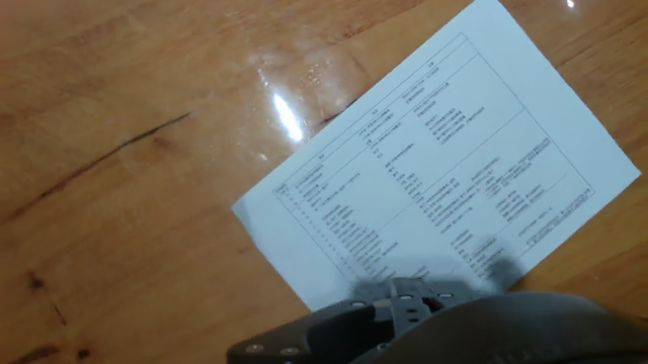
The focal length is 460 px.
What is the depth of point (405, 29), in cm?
40.1
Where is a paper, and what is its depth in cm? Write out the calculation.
Location: (469, 163)
Edge pixels: (305, 302), (564, 83)
Apparent size = √((564 - 305)² + (302 - 83)²) = 339 px
True size ≈ 29.7 cm
Depth = focal length × true size / apparent size = 460 × 29.7 / 339 = 40.3 cm
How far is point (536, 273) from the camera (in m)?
0.403
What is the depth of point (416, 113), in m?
0.401
